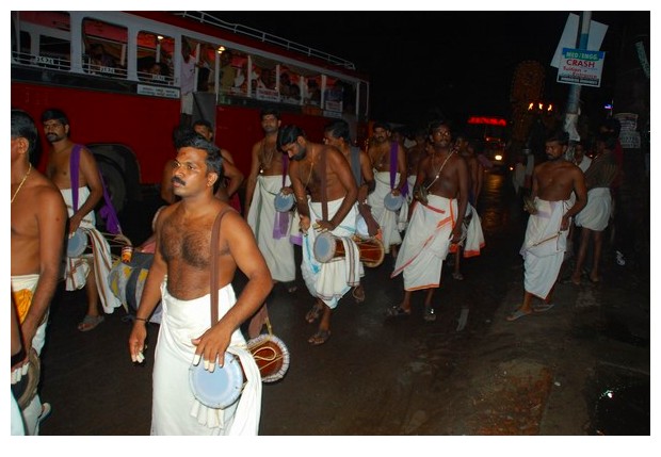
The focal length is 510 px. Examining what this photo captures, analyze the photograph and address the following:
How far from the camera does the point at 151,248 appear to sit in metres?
4.09

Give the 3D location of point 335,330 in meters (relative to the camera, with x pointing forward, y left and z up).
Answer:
(4.86, -0.05, -0.97)

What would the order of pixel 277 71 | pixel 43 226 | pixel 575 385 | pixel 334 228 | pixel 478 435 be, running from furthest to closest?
pixel 277 71 → pixel 334 228 → pixel 575 385 → pixel 478 435 → pixel 43 226

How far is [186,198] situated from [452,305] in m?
4.01

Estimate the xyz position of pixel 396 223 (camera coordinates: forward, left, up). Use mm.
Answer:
(7684, -987, 80)

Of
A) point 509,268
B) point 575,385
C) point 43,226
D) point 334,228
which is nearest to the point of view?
point 43,226

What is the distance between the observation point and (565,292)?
6215 millimetres

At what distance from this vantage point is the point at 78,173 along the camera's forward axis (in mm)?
4418

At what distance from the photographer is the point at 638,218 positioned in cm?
767

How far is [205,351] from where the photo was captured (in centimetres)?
228

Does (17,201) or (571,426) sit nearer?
(17,201)

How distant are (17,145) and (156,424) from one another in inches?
64.4

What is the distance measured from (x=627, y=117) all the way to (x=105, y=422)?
7.90 m

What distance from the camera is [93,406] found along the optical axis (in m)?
3.38

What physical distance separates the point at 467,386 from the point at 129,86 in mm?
7760

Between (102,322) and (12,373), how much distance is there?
8.42 feet

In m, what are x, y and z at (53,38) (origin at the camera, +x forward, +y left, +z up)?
(7.94, 4.30, 2.95)

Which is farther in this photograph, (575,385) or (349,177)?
(349,177)

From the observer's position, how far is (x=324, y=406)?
3535 mm

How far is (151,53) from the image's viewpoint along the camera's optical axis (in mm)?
9281

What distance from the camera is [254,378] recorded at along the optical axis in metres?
2.34

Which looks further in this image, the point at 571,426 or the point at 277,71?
the point at 277,71

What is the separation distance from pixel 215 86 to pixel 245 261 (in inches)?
356
